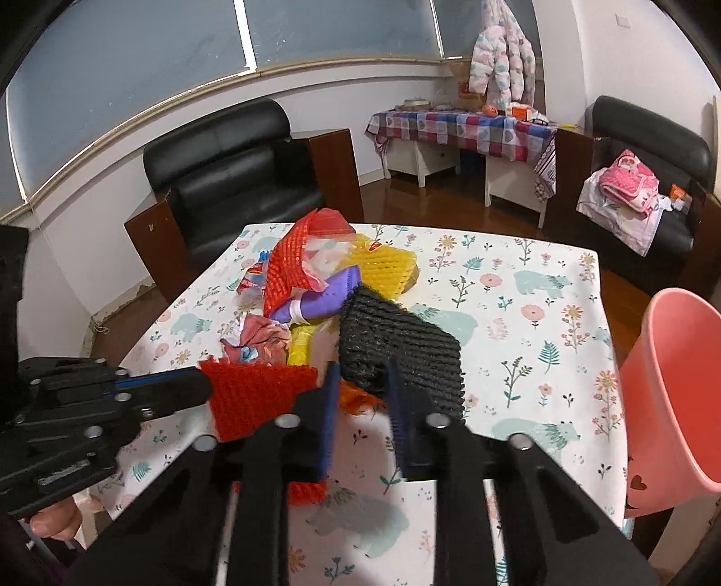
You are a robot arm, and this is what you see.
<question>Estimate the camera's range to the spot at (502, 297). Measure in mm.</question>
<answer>245 mm</answer>
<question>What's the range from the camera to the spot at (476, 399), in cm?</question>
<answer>17.8 cm</answer>
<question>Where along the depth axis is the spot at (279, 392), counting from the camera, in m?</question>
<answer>0.133 m</answer>
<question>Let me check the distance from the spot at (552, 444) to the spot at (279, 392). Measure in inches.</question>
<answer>7.0 in</answer>
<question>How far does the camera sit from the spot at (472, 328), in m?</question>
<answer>0.226 m</answer>
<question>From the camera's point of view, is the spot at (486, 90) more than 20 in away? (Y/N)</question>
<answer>Y</answer>
